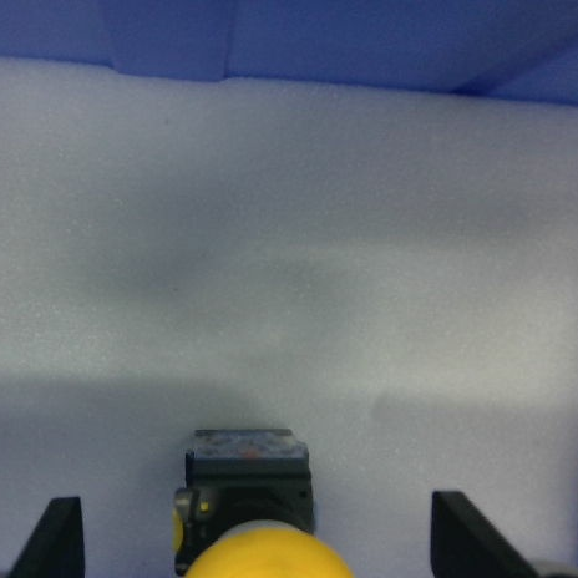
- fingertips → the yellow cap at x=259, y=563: 2.6 centimetres.
